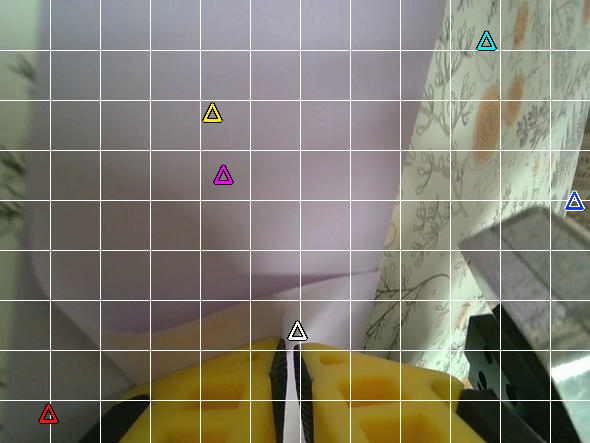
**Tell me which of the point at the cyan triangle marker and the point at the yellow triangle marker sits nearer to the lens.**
The point at the yellow triangle marker sits closer.

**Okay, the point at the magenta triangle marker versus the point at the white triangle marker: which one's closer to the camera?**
The point at the magenta triangle marker is closest.

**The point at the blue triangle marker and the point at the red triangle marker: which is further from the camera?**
The point at the blue triangle marker is the more distant one.

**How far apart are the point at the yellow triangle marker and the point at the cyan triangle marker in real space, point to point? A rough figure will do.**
approx 143 millimeters

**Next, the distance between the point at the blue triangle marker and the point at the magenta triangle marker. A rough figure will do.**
It comes to 602 millimeters.

